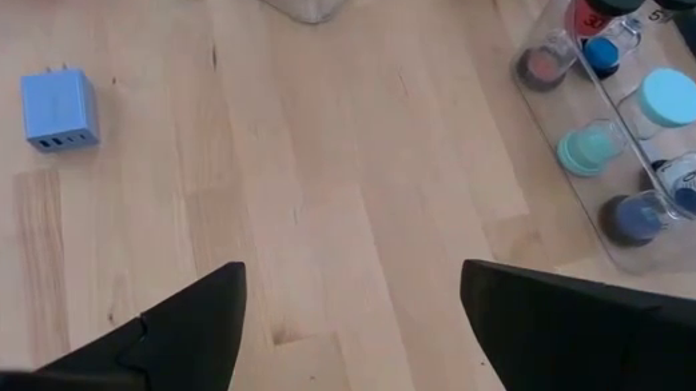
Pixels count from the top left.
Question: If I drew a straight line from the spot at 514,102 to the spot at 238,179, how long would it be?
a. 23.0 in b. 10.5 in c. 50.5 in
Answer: b

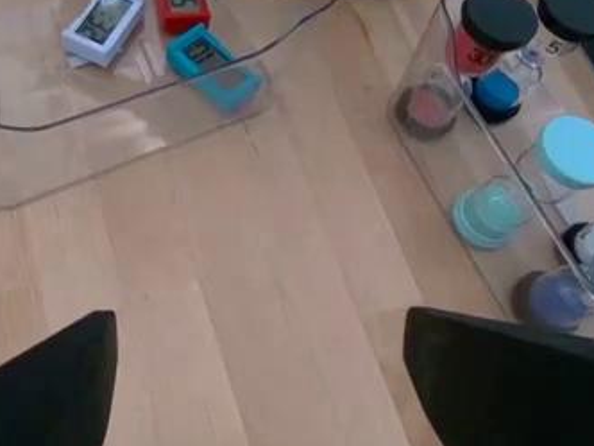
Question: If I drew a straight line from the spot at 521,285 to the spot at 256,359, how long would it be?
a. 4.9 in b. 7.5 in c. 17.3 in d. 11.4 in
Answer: b

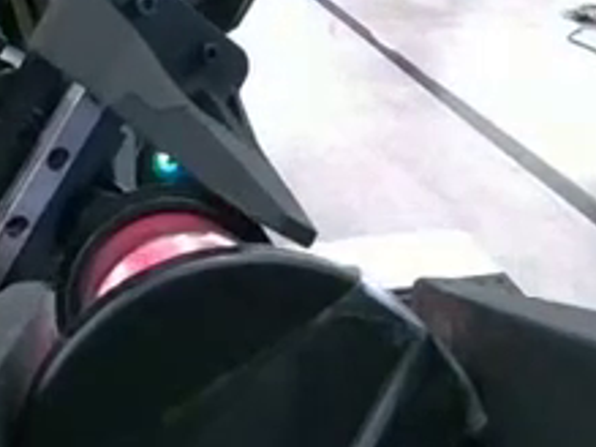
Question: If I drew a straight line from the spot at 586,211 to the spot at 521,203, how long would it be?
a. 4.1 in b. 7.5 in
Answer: b

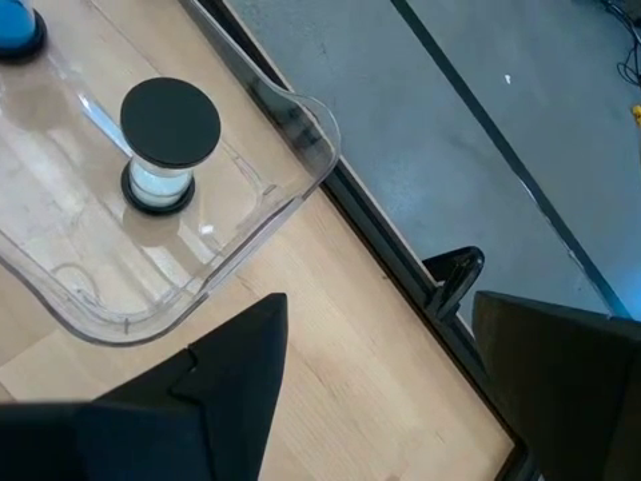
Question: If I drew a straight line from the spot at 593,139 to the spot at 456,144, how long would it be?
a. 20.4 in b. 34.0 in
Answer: b

